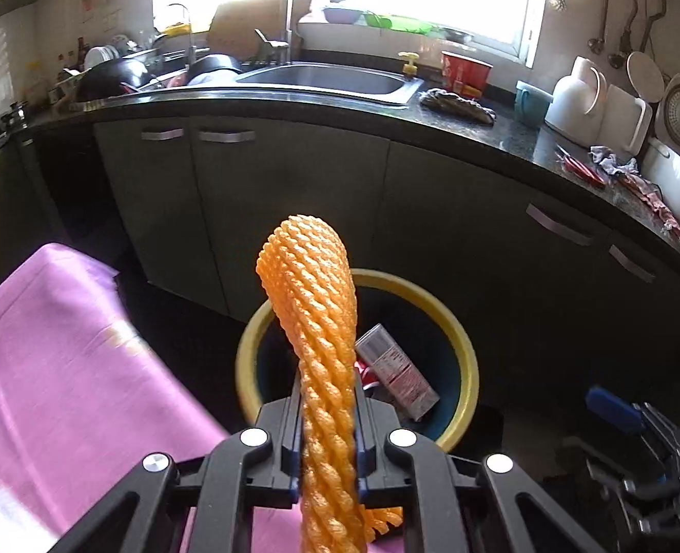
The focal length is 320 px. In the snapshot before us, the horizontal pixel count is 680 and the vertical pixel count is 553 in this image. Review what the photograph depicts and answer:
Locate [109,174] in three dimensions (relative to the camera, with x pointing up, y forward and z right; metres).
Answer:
(0.317, 0.709, -0.669)

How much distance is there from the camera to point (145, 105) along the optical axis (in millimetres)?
520

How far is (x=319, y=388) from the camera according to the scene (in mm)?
86

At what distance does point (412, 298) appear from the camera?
13.78 inches

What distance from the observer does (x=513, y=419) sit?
2.665ft

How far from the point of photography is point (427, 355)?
35.3 cm

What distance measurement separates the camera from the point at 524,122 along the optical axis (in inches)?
23.07

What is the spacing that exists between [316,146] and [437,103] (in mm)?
233

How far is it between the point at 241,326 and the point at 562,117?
115.8cm

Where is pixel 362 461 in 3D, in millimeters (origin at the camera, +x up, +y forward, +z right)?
(-46, 69, 6)

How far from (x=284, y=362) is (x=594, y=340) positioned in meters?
0.667

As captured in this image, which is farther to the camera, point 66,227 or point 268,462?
point 66,227

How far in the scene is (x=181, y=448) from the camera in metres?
0.165

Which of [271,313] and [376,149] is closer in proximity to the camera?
[271,313]

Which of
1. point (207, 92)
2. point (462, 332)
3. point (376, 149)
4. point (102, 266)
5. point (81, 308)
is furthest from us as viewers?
point (207, 92)

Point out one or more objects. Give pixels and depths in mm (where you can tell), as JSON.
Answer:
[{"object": "yellow-rimmed blue trash bin", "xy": [462, 353], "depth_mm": 300}, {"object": "sink", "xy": [329, 79], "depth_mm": 763}, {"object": "pink cloth", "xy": [72, 374], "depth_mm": 182}, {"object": "orange foam fruit net", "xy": [316, 333]}]

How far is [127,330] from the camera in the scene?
0.735 ft

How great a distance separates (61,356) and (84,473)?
0.368 ft
